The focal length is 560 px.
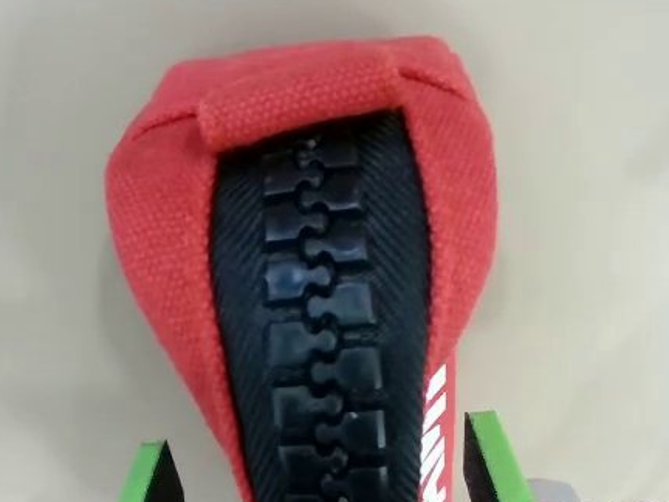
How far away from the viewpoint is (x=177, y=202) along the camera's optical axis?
0.08 meters

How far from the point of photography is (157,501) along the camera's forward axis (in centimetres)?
11.2

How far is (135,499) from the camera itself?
103mm

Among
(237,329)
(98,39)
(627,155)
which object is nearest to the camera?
(237,329)

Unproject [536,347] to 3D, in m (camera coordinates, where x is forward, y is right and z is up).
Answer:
(0.196, 0.075, -0.034)

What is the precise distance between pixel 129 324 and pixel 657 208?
0.611 feet

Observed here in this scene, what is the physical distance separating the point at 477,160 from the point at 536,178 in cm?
9.3

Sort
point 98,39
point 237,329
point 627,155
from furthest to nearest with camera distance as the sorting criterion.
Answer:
1. point 627,155
2. point 98,39
3. point 237,329

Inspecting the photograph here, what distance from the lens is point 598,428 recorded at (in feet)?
0.72

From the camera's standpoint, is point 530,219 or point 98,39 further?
point 530,219

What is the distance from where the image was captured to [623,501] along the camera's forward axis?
0.25m

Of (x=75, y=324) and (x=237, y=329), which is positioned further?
(x=75, y=324)

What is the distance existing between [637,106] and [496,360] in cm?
10.1

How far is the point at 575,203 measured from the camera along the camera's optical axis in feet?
0.57

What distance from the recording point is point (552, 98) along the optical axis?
0.520 feet

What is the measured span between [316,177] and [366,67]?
18 mm

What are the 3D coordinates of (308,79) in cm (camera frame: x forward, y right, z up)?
(8.0, -0.3, 2.5)

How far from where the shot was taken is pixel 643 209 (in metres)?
0.18

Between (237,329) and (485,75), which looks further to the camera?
(485,75)

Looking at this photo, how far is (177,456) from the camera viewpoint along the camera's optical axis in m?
0.20

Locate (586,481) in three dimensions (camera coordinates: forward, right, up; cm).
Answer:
(23.4, 12.2, -10.6)

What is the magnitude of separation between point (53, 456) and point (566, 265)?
0.673ft
